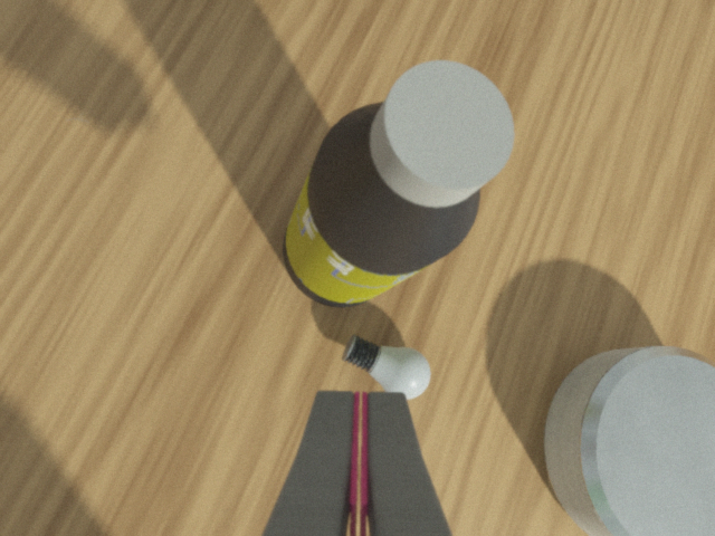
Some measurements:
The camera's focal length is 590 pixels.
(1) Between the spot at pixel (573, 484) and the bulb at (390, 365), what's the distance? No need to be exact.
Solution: Approx. 9 centimeters
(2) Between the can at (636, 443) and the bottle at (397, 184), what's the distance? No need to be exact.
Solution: Approx. 16 centimeters
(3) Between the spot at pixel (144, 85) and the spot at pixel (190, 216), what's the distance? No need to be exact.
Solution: Approx. 6 centimeters
